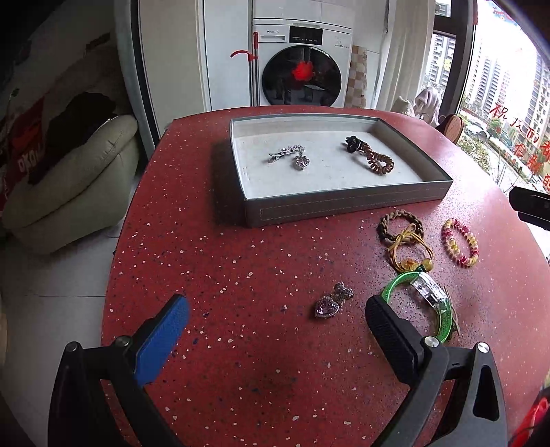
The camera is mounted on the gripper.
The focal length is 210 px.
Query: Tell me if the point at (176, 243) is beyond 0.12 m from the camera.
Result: Yep.
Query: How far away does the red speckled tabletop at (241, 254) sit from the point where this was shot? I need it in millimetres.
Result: Around 186 mm.
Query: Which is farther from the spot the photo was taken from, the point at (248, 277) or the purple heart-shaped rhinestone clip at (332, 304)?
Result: The point at (248, 277).
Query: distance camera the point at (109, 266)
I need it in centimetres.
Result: Around 77 cm.
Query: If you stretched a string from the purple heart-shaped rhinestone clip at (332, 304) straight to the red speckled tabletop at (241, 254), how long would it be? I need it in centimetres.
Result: Around 9 cm.
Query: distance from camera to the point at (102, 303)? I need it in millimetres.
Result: Around 657 mm.
